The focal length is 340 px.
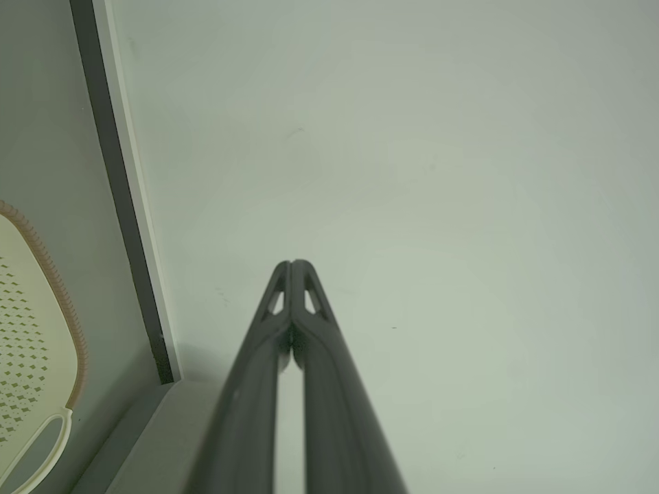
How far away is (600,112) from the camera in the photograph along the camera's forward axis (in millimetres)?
500

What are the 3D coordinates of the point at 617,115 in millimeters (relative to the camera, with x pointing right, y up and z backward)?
(398, 182, -499)

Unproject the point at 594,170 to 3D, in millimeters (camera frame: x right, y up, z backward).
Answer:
(384, 111, -524)

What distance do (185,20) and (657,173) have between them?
0.710m

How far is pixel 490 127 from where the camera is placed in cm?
51.2

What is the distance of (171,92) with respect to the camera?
0.506 m

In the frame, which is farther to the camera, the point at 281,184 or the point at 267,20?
the point at 281,184

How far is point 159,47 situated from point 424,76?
0.386m

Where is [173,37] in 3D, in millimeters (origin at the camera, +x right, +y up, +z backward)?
(-226, 307, -466)

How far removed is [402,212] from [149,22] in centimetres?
47.3

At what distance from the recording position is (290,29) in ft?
1.536

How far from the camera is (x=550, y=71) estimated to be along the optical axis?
485mm

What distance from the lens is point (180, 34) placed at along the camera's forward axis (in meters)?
0.465

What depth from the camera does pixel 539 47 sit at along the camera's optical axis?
472mm

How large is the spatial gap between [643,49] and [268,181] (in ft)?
1.792

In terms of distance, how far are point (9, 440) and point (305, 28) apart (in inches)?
24.74

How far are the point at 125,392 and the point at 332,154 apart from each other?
24.55 inches

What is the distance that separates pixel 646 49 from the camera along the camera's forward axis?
1.547ft

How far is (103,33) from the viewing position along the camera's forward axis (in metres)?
0.454
